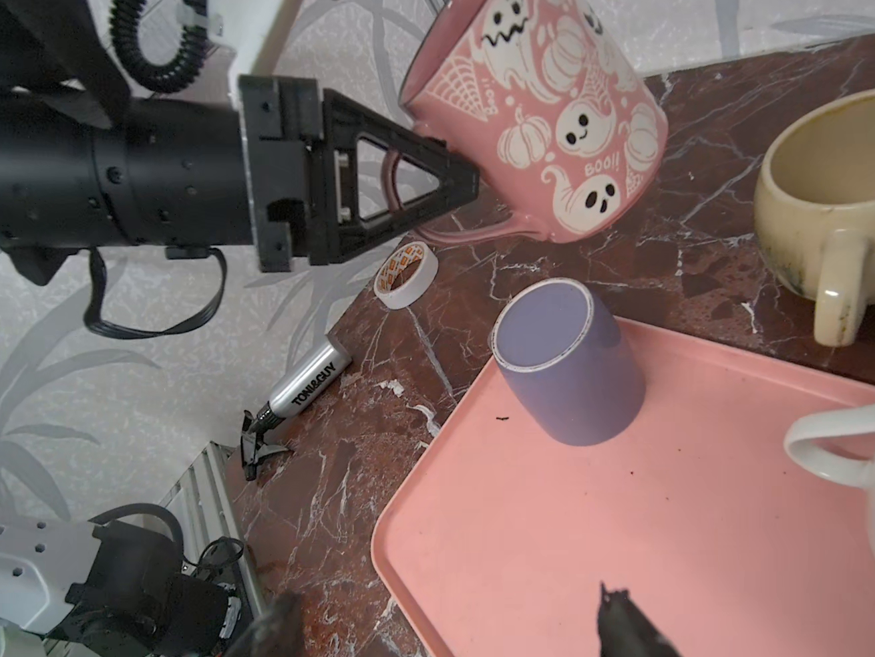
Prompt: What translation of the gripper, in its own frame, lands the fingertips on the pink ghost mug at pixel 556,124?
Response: Right 5.3 cm, up 8.3 cm, forward 16.2 cm

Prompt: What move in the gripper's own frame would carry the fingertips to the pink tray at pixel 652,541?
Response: Right 12.8 cm, down 12.8 cm, forward 13.3 cm

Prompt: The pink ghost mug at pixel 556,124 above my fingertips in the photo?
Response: Yes

